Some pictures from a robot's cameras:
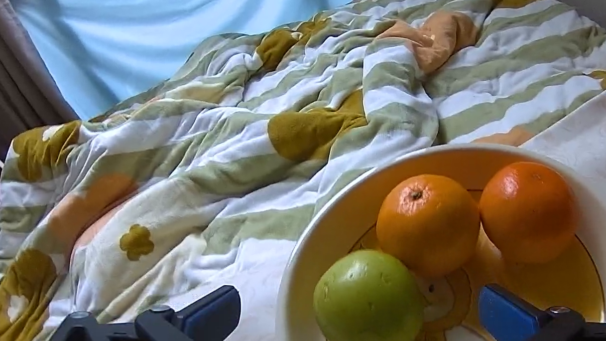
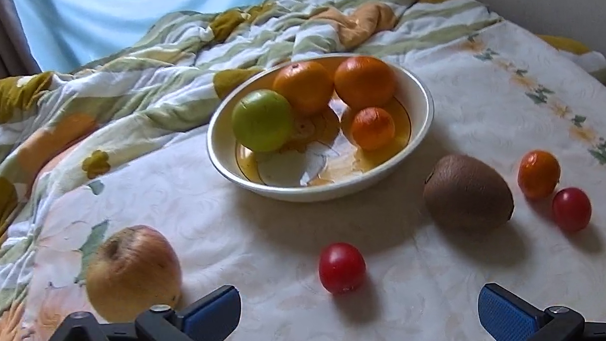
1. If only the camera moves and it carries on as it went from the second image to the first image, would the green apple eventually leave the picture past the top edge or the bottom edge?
The bottom edge.
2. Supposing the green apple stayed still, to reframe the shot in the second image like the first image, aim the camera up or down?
Up.
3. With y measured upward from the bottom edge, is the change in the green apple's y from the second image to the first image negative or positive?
Negative.
